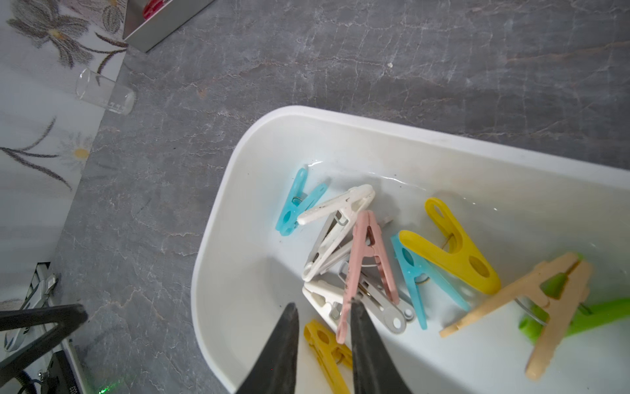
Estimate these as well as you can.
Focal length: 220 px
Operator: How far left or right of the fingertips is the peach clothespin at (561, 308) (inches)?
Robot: right: 4.4 inches
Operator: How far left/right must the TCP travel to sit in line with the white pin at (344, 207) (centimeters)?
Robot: right: 1.7 centimeters
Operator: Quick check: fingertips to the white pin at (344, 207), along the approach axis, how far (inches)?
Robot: approximately 2.9 inches
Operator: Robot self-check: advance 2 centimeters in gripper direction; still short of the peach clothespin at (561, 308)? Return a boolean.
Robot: false
